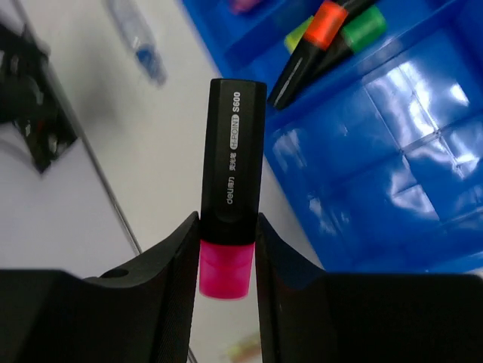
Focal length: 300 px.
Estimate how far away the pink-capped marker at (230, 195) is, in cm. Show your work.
Real size ≈ 9.8 cm
Edge pixels: (223, 299), (239, 80)
Size in the image = sqrt((239 - 223)^2 + (299 - 80)^2) = 220 px
Distance = focal length * real size / size in the image = 300 * 9.8 / 220 = 13.4 cm
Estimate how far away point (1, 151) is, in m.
0.541
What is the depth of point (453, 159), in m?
0.267
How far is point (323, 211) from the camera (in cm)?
31.9
